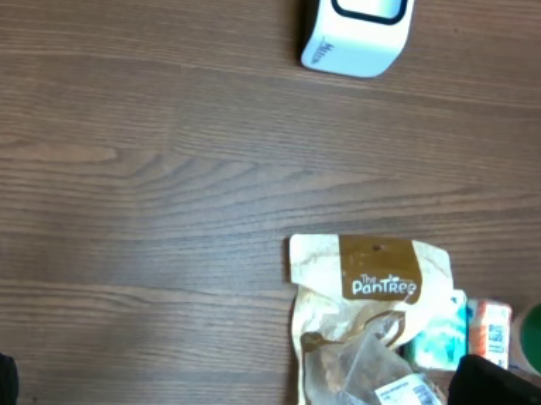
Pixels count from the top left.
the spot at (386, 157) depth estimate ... 48.4 cm
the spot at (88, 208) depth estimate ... 39.5 cm
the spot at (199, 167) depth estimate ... 42.9 cm
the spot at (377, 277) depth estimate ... 40.7 cm
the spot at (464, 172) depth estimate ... 50.6 cm
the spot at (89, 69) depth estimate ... 41.7 cm
